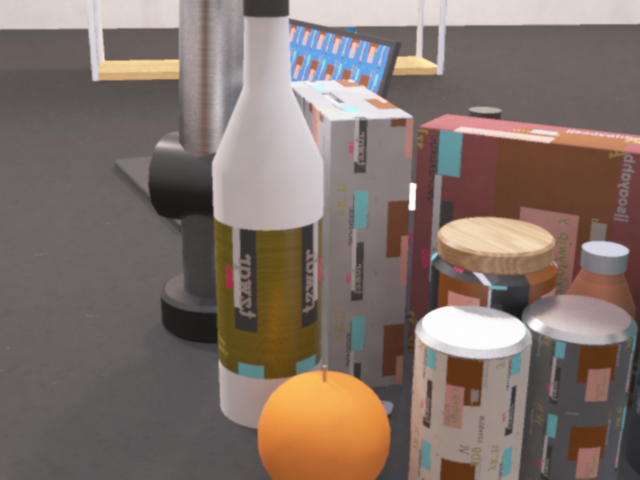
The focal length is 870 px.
Does the bottle at [267, 227] sit beyond the 10 inches mark from the camera? True or false? -> True
Depth-wise, the box at [362, 226] or the can at [576, 388]: which comes first? -> The can
From this vantage point, how far off is point [532, 311]? -> 20.6 inches
From the camera, how far is point [169, 282]? -> 31.2 inches
